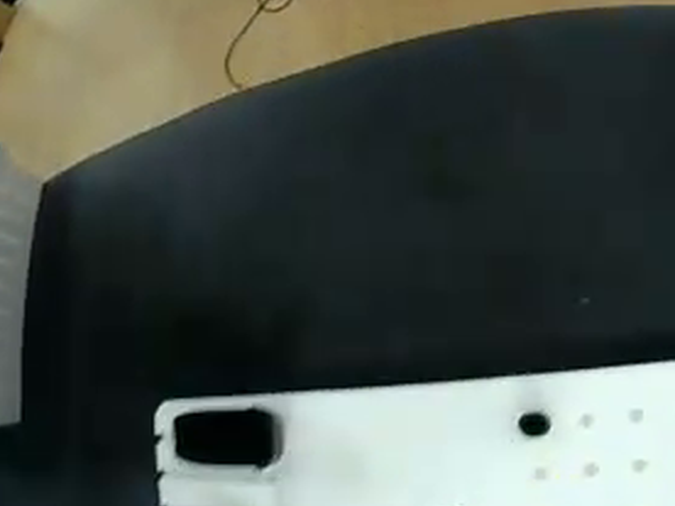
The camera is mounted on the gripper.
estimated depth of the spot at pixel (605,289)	19cm
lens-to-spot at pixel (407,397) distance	21cm
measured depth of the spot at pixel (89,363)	32cm
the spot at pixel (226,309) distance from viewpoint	27cm
